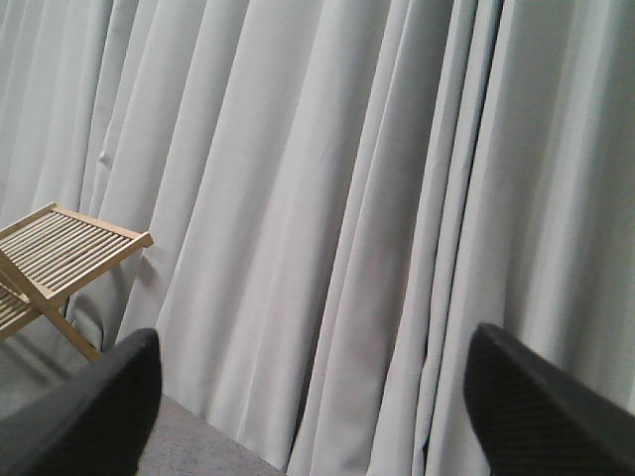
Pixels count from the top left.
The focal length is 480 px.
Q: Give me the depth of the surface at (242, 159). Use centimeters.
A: 83.8
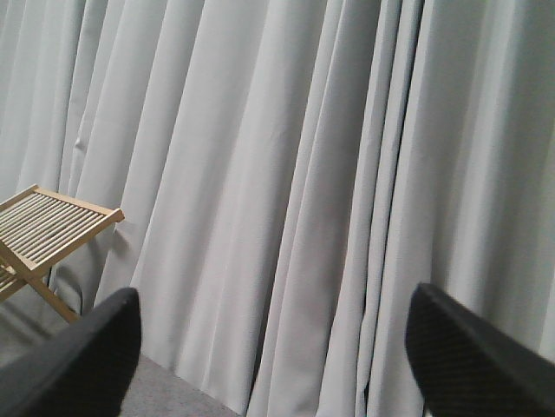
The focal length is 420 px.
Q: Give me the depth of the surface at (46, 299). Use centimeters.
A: 80.4
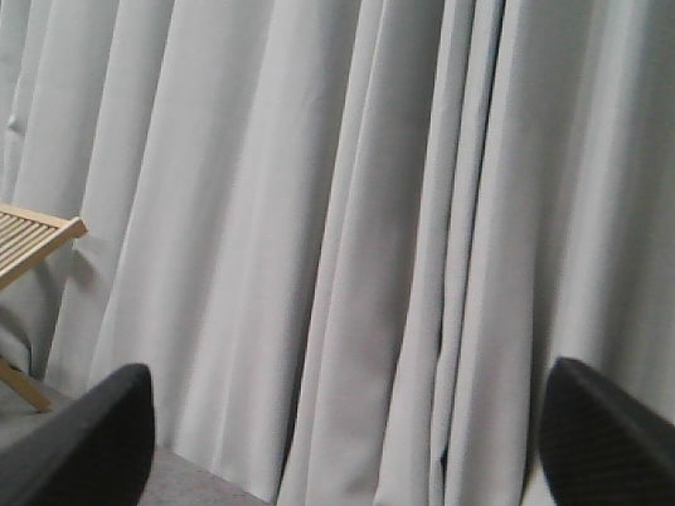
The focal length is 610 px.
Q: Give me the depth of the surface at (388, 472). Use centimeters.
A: 63.7
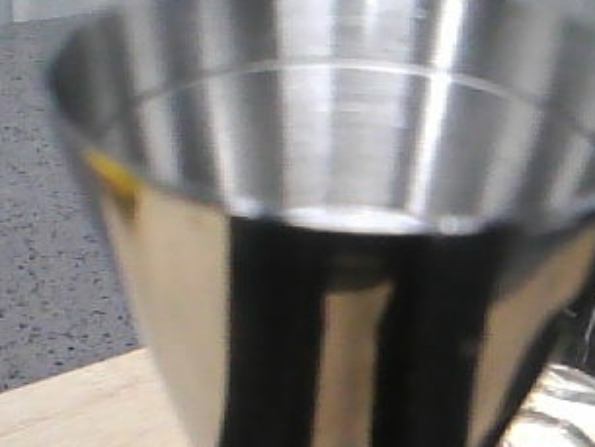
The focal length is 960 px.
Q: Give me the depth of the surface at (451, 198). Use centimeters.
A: 10.0
